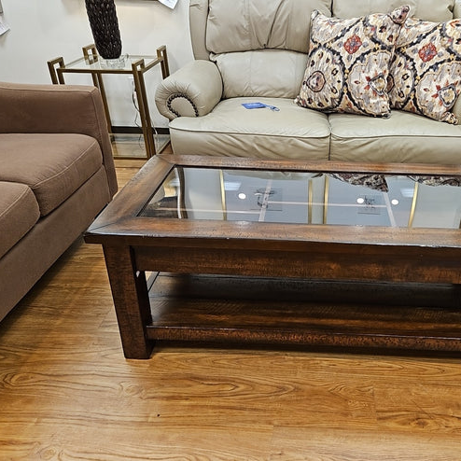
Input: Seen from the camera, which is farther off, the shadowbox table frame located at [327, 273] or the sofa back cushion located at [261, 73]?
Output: The sofa back cushion
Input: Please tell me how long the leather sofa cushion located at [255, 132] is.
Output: 0.60 m
